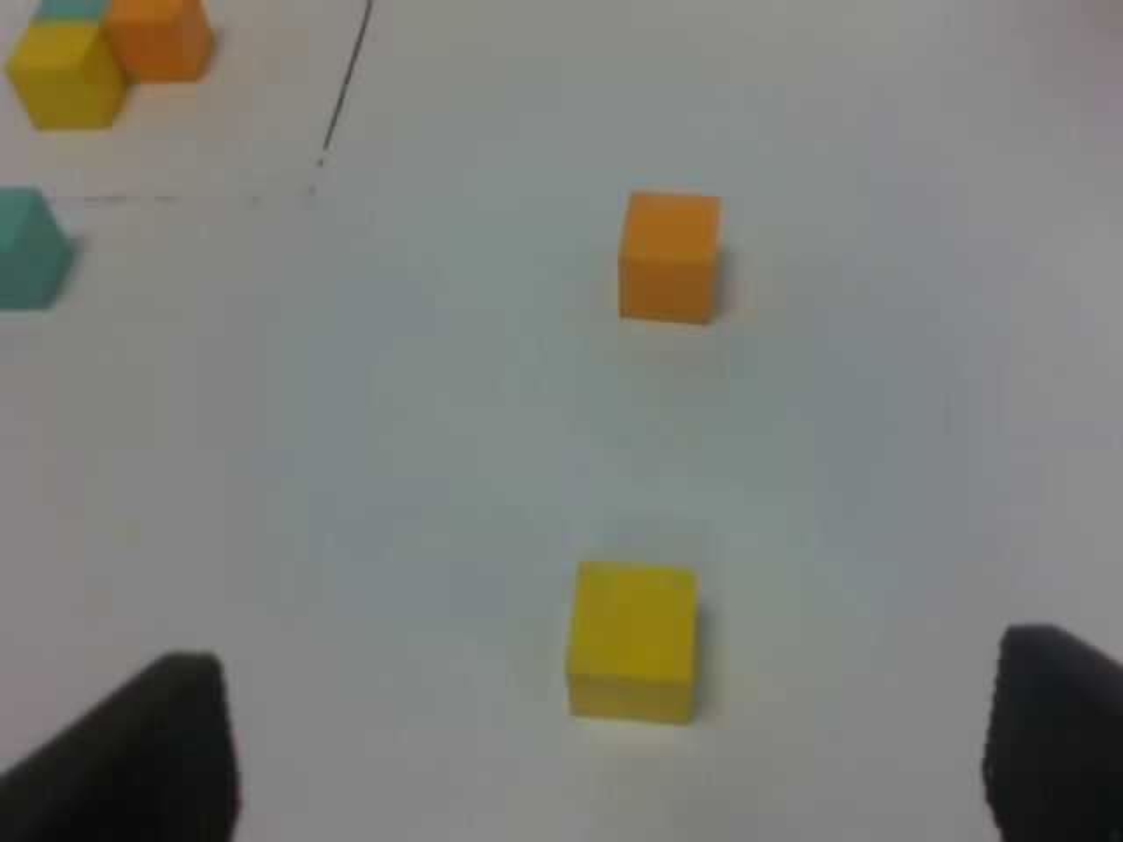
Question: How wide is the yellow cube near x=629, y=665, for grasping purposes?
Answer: 0.036 meters.

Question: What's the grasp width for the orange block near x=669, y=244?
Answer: 0.036 meters.

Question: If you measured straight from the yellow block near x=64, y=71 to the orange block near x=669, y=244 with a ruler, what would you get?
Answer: 0.303 meters.

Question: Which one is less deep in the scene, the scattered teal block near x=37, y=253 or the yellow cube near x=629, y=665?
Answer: The yellow cube.

